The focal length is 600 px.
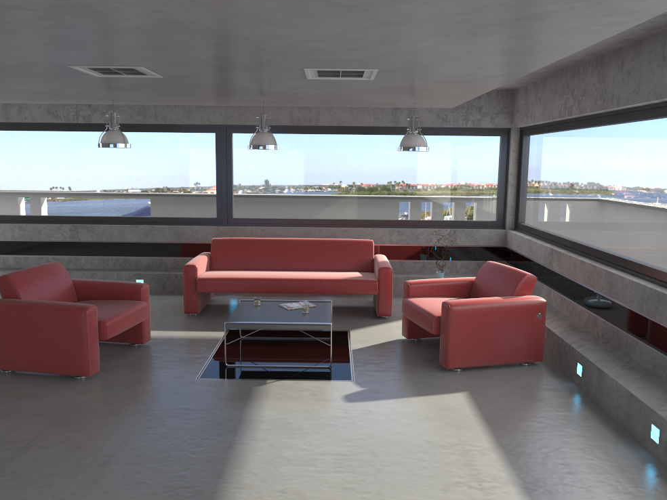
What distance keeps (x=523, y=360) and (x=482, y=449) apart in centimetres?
187

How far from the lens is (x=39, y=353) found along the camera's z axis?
17.5 ft

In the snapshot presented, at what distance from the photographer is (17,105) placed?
8709mm

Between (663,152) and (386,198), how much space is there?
4.45m

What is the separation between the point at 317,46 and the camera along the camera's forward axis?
367 centimetres

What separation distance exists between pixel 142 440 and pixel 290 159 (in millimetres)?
5523

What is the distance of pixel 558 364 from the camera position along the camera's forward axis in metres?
5.81

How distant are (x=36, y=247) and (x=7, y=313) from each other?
405 centimetres

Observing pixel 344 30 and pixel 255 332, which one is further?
pixel 255 332

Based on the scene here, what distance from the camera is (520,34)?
3279mm

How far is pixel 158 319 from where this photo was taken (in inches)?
290

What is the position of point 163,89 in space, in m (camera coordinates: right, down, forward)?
(-1.71, -1.61, 6.04)

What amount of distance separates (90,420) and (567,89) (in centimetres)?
580

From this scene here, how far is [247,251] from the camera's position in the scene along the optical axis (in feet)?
26.8

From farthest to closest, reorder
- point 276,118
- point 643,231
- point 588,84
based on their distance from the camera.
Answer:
point 276,118, point 588,84, point 643,231

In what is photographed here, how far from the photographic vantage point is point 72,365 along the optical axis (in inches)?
208

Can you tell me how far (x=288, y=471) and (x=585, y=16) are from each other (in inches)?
121

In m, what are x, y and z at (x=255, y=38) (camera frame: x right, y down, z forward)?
(-0.44, -1.21, 3.45)

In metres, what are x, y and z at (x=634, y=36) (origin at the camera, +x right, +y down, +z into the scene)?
(2.46, -1.75, 4.94)

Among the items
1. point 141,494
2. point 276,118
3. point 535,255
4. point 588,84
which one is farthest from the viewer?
point 276,118

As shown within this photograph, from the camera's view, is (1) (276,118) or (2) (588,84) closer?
(2) (588,84)

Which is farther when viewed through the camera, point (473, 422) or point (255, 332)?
point (255, 332)

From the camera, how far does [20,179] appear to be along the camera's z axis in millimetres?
9011
